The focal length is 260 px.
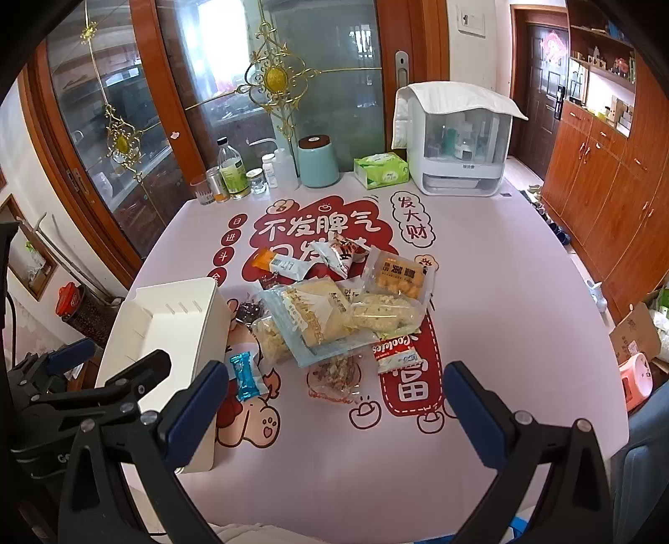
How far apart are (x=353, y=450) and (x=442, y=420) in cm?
12.8

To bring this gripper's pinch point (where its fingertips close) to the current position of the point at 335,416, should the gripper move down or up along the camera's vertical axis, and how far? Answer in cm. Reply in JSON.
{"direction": "down", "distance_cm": 14.3}

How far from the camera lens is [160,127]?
23.46 inches

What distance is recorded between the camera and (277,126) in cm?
64.3

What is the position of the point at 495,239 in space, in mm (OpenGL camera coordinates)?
(367, 113, -499)

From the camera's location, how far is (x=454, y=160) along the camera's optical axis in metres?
0.52

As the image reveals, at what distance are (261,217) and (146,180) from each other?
0.62 m

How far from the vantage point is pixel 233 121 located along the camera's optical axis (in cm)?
61.9

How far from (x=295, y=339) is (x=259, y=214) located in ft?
1.43

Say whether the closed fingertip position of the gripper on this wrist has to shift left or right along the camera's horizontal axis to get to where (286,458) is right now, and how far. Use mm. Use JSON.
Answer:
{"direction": "left", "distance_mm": 69}

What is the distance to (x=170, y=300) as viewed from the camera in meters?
0.43

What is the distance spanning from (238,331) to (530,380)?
506 mm

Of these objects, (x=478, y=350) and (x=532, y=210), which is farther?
(x=532, y=210)

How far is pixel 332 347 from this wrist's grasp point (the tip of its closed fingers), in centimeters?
21.7

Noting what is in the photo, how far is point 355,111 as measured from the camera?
2.037 feet

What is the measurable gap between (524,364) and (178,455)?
17.87 inches

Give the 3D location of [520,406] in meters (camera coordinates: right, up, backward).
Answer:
(0.282, -0.180, -0.284)

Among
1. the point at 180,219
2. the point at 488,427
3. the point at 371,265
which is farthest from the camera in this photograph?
the point at 180,219

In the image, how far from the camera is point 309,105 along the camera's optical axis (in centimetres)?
60.2

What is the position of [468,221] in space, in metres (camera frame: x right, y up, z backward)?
(0.320, 0.161, -0.543)

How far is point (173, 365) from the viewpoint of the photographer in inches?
15.42

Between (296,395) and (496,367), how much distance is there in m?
0.31

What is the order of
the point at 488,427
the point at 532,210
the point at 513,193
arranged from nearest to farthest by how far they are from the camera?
the point at 488,427
the point at 532,210
the point at 513,193

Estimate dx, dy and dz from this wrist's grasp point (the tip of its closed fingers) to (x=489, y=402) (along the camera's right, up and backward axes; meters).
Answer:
(0.055, -0.005, 0.055)

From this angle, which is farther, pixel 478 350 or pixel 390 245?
pixel 390 245

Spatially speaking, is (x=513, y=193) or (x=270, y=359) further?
(x=513, y=193)

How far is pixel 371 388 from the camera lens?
345 mm
